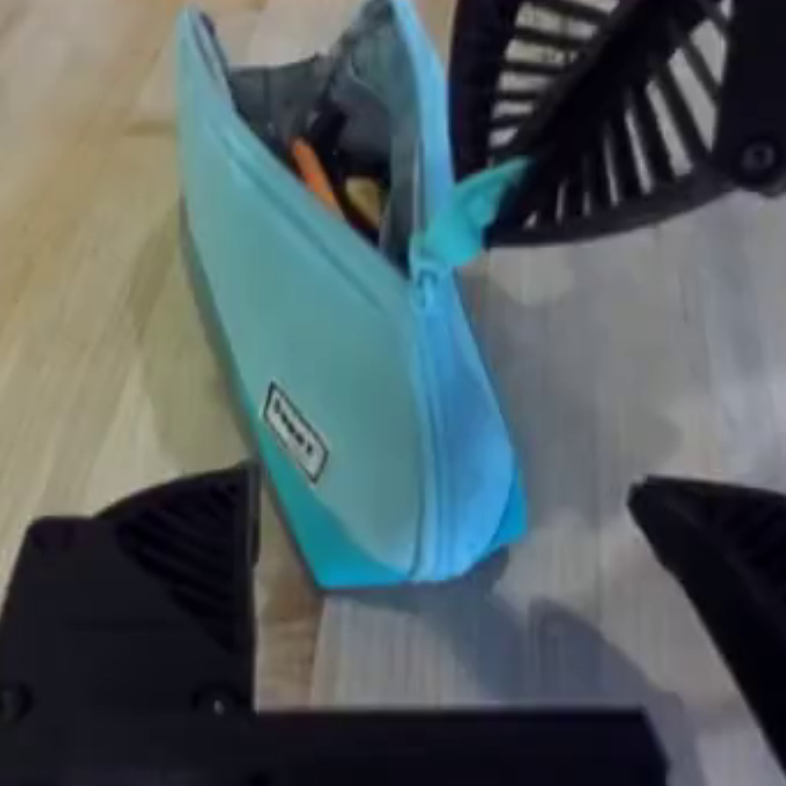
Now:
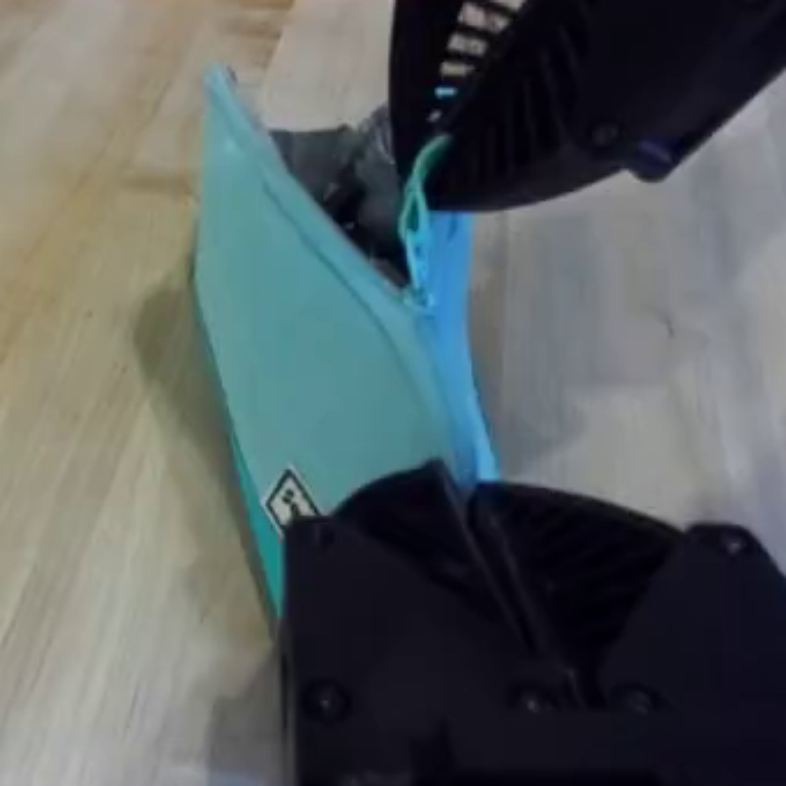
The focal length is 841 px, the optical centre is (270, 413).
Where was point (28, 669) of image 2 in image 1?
hidden
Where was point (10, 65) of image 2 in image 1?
[16, 27]
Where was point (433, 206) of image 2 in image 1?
moved
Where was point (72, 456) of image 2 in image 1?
[82, 381]
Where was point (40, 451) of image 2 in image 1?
[53, 378]
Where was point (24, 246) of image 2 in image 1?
[34, 194]
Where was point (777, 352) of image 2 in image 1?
[769, 251]
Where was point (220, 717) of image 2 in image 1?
hidden
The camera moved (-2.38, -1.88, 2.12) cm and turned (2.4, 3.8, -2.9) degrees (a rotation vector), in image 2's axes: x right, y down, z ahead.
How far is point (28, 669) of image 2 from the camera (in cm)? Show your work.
In image 1: hidden, so can't triangulate
Depth ≈ 26.0 cm
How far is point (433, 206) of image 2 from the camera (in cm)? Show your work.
In image 1: it moved, so can't triangulate
Depth ≈ 22.8 cm
